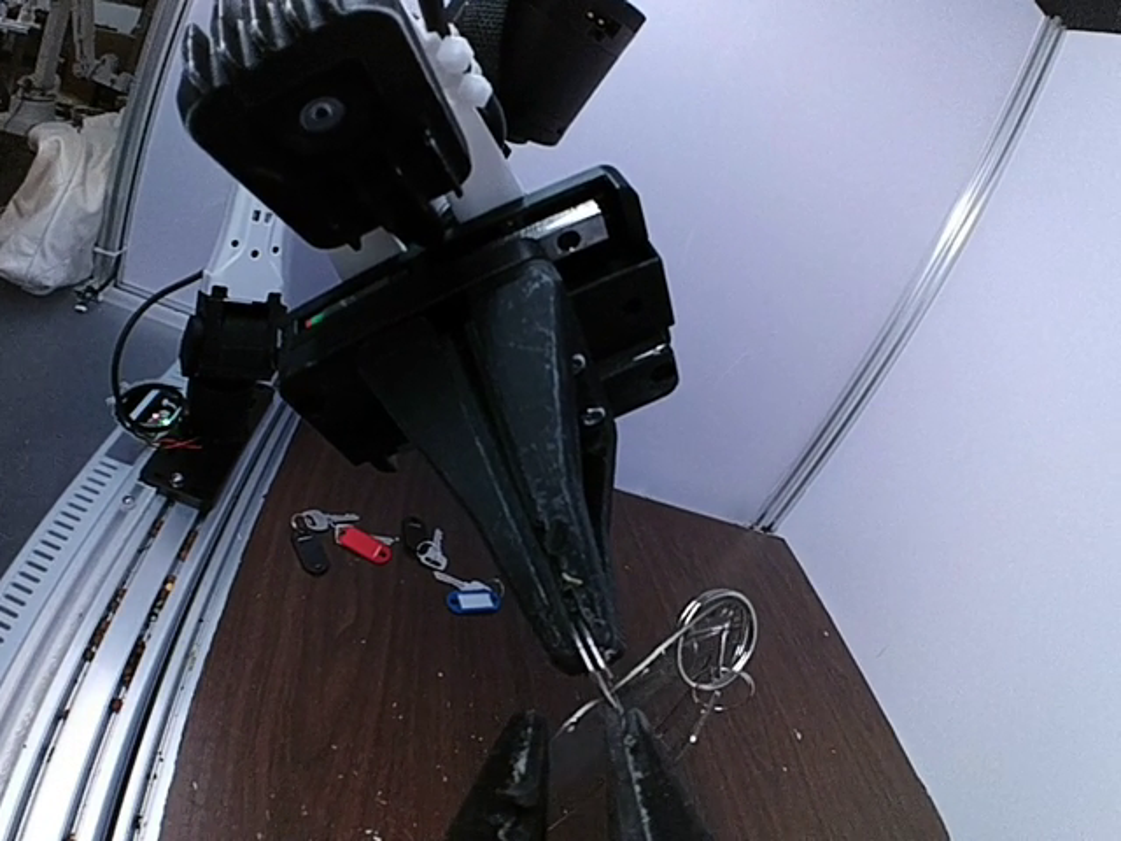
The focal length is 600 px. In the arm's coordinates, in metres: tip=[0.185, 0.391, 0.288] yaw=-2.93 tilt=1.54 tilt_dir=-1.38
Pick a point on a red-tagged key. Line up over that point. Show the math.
Red-tagged key: pixel (352, 538)
Spot straight below the gripper: below the picture
Gap right in the picture ≈ -0.077 m
Gap up in the picture ≈ 0.321 m
Picture right, in the arm's axes = (cos(yaw), sin(yaw)) = (cos(-2.93), sin(-2.93)) = (-0.978, -0.210)
Picture up, in the arm's axes = (-sin(yaw), cos(yaw)) = (0.210, -0.978)
Move = gap right × picture right + gap up × picture up = -0.077 × (-0.978, -0.210) + 0.321 × (0.210, -0.978) = (0.143, -0.298) m
Target = tip + move = (0.185, 0.391) + (0.143, -0.298) = (0.328, 0.093) m
Distance to move = √(0.143² + (-0.298)²) = 0.331 m
Lined up already (within 0.02 m)? 0.331 ≥ 0.02, so no
